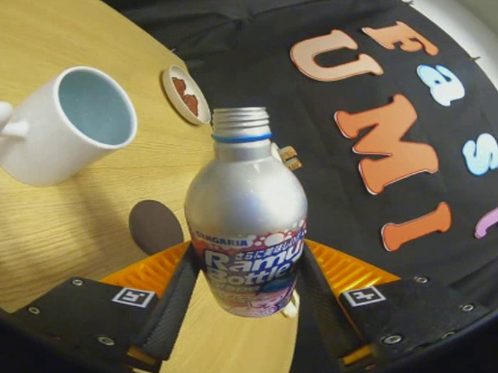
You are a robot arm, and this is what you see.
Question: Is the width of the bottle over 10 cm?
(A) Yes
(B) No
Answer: (B)

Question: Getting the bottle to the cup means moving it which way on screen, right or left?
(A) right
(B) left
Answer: (B)

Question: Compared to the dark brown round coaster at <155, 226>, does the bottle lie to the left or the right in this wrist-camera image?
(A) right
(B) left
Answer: (A)

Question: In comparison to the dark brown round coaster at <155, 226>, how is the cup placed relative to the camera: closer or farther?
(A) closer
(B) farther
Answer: (A)

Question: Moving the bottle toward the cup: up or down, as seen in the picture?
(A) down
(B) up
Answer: (B)

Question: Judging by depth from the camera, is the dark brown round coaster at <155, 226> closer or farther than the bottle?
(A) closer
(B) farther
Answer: (B)

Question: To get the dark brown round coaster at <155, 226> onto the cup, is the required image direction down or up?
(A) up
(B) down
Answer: (A)

